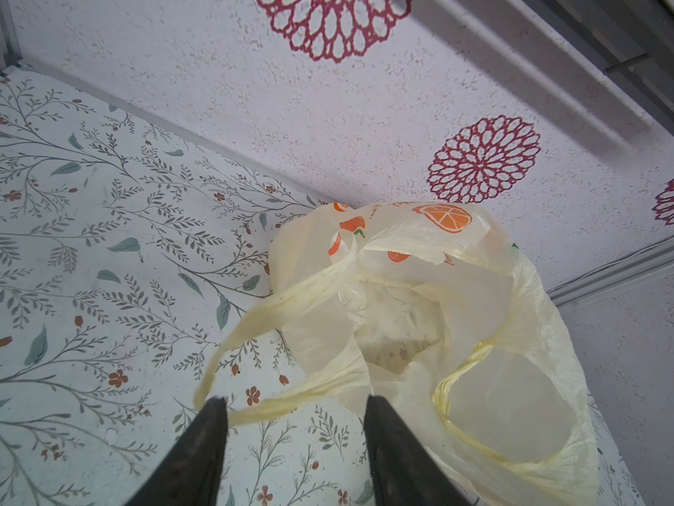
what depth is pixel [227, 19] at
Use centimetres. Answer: 34.5 centimetres.
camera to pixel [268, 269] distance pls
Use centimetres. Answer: 37.6 centimetres.
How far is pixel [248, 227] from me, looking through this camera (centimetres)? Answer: 39.1 centimetres.
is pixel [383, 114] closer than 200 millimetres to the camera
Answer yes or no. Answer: No.
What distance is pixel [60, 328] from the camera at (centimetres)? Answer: 22.6 centimetres.
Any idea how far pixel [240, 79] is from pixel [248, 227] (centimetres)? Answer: 20.6 centimetres.
